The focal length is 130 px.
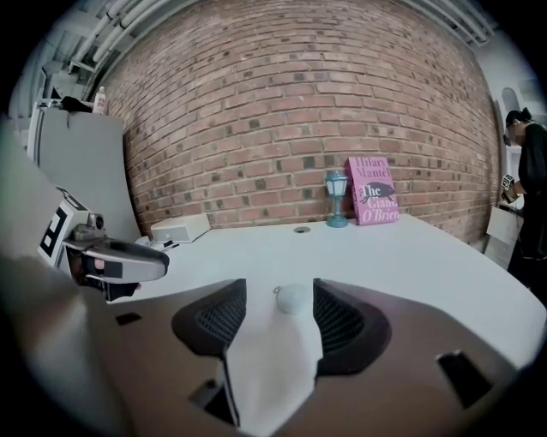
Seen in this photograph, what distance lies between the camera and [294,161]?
0.447 m

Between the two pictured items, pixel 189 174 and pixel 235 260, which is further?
pixel 189 174

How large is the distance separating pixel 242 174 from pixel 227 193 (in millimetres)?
101

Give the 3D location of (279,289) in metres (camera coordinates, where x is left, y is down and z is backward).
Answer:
(-0.009, 0.124, -0.210)

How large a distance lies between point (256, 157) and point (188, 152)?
0.322m

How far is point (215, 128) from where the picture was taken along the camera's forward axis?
0.437 meters

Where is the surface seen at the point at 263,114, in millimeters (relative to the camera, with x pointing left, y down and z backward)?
(39, -387, -404)

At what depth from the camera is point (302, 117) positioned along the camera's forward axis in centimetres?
39.2

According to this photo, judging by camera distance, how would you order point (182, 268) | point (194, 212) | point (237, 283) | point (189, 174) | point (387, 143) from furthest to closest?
point (194, 212)
point (189, 174)
point (387, 143)
point (182, 268)
point (237, 283)

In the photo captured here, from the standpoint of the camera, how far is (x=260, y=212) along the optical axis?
526mm

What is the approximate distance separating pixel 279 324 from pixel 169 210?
2.413 feet

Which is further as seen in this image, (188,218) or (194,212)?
(194,212)

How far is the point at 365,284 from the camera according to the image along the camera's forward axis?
0.578 feet

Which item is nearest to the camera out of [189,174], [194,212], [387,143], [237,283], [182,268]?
[237,283]

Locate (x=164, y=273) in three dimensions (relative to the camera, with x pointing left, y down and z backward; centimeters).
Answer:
(13.9, 7.0, -13.0)

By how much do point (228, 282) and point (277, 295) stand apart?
5.09 inches

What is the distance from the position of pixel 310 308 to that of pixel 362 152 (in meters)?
0.531

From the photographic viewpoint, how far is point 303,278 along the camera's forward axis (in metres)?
0.225

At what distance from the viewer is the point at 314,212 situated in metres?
0.496

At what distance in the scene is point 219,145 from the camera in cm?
45.7

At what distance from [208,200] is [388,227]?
0.697 m

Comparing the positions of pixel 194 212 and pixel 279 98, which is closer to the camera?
pixel 279 98

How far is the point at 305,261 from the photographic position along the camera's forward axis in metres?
0.271
